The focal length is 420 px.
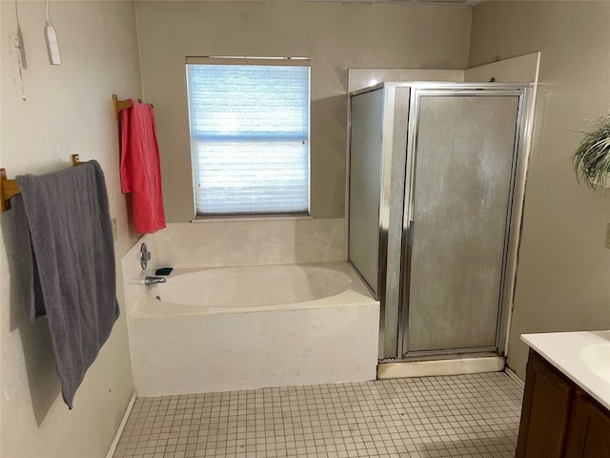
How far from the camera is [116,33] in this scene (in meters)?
2.38

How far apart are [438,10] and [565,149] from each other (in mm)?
1493

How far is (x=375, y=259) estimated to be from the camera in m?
2.67

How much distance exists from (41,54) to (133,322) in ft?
4.93

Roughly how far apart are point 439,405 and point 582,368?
118 cm

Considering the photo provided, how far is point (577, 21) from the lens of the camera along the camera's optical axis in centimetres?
207

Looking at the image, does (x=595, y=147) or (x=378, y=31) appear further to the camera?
(x=378, y=31)

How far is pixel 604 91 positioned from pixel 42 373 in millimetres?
2605

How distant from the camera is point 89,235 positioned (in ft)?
5.29

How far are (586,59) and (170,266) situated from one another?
9.56 ft

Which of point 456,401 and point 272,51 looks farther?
point 272,51

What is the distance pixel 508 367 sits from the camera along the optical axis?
2.74 m

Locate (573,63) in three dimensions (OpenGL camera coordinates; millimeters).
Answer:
(1353, 834, -2111)

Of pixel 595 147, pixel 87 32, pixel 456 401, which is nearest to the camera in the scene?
pixel 595 147

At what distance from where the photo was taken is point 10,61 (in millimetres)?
1289

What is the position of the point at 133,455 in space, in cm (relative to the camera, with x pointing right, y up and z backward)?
(-85, -112, -207)

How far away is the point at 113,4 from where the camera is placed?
2.34m

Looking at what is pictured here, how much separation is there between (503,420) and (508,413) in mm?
81

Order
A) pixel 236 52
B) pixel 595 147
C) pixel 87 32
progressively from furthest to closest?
1. pixel 236 52
2. pixel 87 32
3. pixel 595 147

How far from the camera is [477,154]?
2465 millimetres

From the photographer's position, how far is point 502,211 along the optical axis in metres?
2.55

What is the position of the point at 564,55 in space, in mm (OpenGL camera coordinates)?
(1345, 896, -2168)

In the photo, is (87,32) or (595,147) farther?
(87,32)
